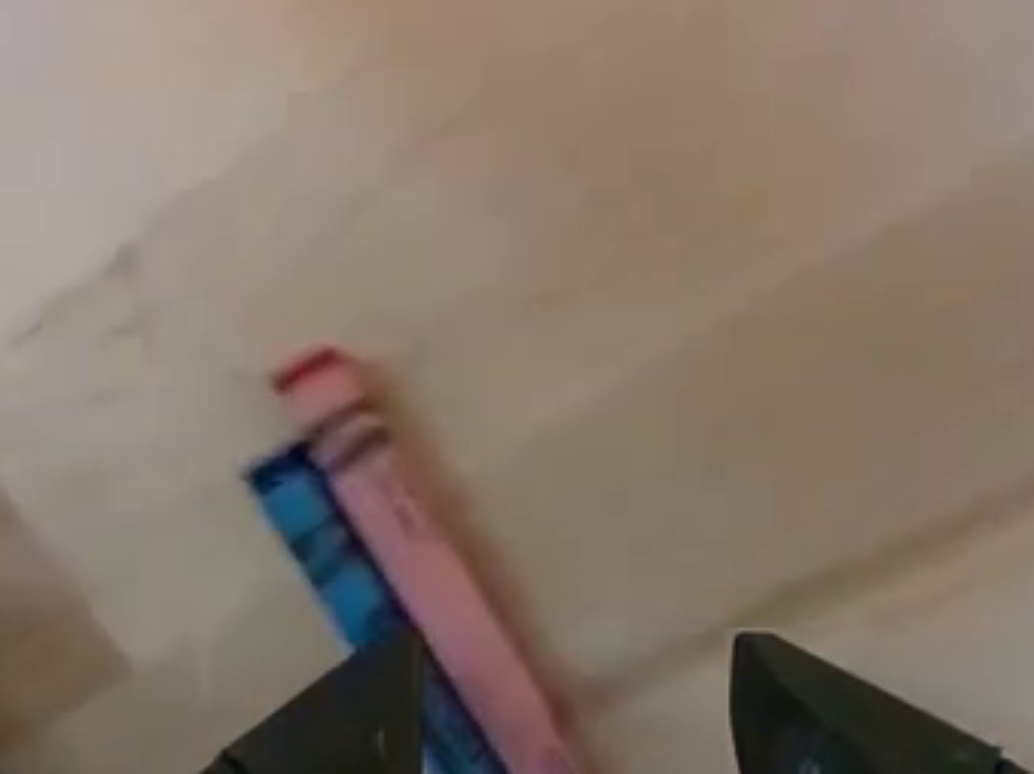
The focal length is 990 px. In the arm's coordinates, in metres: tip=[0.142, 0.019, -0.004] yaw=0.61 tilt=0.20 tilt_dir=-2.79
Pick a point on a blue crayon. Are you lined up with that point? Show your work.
Blue crayon: pixel (468, 763)
Spot straight below the gripper: (591, 637)
Offset right in the image ≈ -0.014 m
Offset up in the image ≈ -0.015 m
Image right, in the arm's axes = (cos(yaw), sin(yaw)) = (cos(0.61), sin(0.61)) = (0.820, 0.573)
Image up, in the arm's axes = (-sin(yaw), cos(yaw)) = (-0.573, 0.820)
Move = offset right * image right + offset up * image up = -0.014 * (0.820, 0.573) + (-0.015) * (-0.573, 0.820) = (-0.003, -0.020) m
Goal = tip + move = (0.142, 0.019) + (-0.003, -0.020) = (0.139, -0.001) m
Distance to move = sqrt((-0.003)^2 + (-0.020)^2) = 0.02022 m
Lined up (within 0.02 m)? 0.02022 >= 0.02, so no
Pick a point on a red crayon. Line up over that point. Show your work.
Red crayon: pixel (477, 659)
Spot straight below the gripper: (591, 637)
Offset right in the image ≈ -0.013 m
Offset up in the image ≈ -0.003 m
Image right, in the arm's axes = (cos(yaw), sin(yaw)) = (cos(0.61), sin(0.61)) = (0.820, 0.573)
Image up, in the arm's axes = (-sin(yaw), cos(yaw)) = (-0.573, 0.820)
Move = offset right * image right + offset up * image up = -0.013 * (0.820, 0.573) + (-0.003) * (-0.573, 0.820) = (-0.009, -0.010) m
Goal = tip + move = (0.142, 0.019) + (-0.009, -0.010) = (0.133, 0.009) m
Distance to move = sqrt((-0.009)^2 + (-0.010)^2) = 0.013 m
Already lined up (within 0.02 m)? 0.013 < 0.02, so yes
